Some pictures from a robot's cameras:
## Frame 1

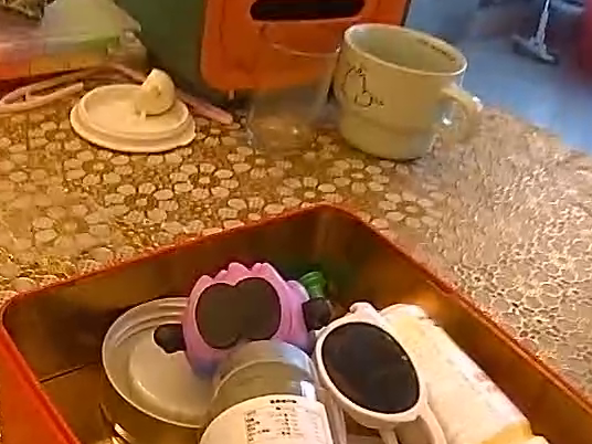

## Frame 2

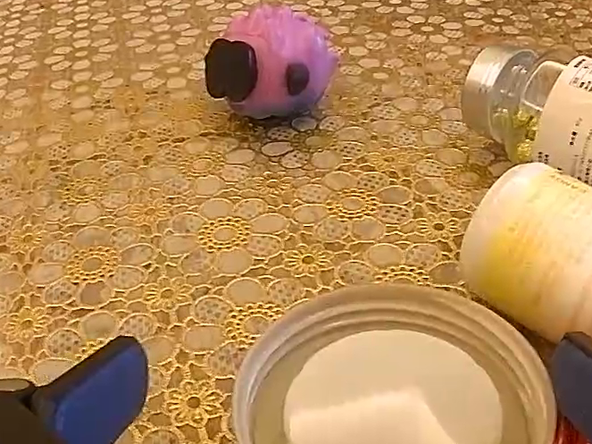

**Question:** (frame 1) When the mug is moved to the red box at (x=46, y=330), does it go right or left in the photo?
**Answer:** left

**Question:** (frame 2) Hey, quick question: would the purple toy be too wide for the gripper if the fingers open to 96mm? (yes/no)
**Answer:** no

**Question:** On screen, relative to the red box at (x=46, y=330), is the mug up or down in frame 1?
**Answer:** up

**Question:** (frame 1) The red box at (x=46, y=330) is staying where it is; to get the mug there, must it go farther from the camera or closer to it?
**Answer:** closer

